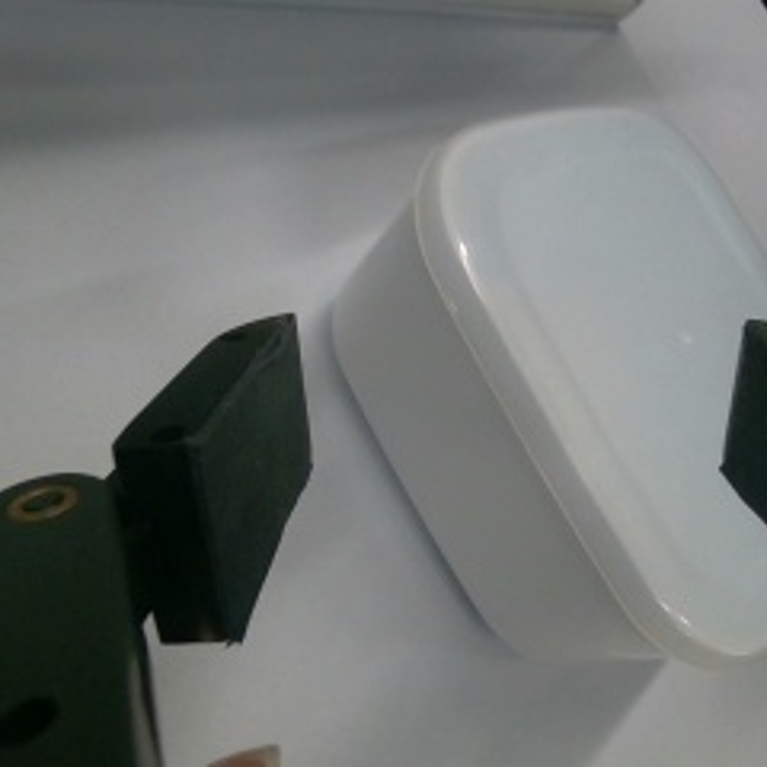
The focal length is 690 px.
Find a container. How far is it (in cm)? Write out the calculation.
Position in the image: (551, 295)
Opposite edges: (451, 138), (747, 657)
Span in the image = √((747 − 451)² + (657 − 138)²) = 597 px
Real span ≈ 11.4 cm
Depth = focal length × real span / span in the image = 690 × 11.4 / 597 = 13.2 cm
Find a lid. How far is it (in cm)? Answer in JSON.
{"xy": [602, 273], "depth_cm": 14.8}
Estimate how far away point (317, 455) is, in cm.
16.3
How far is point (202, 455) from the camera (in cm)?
7.2
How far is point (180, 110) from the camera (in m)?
0.178
